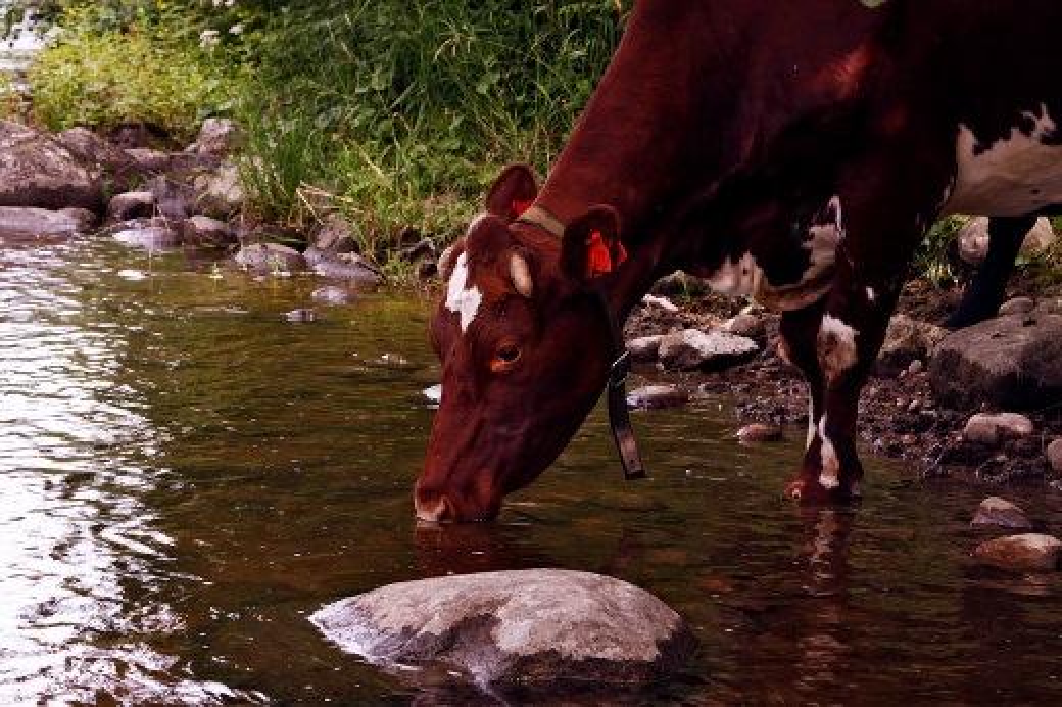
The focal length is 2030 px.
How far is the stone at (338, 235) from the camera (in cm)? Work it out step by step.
Edge pixels: (312, 239), (356, 239)
Real size ~ 26.4 cm
Apparent size = 356 - 312 = 44 px
Distance from the camera = focal length * real size / apparent size = 2030 * 26.4 / 44 = 1218.0 cm
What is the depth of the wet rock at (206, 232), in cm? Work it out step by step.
Edge pixels: (182, 232), (236, 235)
Real size ~ 34.0 cm
Apparent size = sqrt((236 - 182)**2 + (235 - 232)**2) = 54 px
Distance from the camera = focal length * real size / apparent size = 2030 * 34.0 / 54 = 1278.1 cm
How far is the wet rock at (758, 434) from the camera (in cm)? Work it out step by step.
Edge pixels: (735, 432), (782, 432)
Real size ~ 17.3 cm
Apparent size = 782 - 735 = 47 px
Distance from the camera = focal length * real size / apparent size = 2030 * 17.3 / 47 = 747.2 cm
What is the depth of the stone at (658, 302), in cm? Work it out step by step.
Edge pixels: (643, 297), (680, 310)
Real size ~ 18.6 cm
Apparent size = sqrt((680 - 643)**2 + (310 - 297)**2) = 39 px
Distance from the camera = focal length * real size / apparent size = 2030 * 18.6 / 39 = 968.2 cm
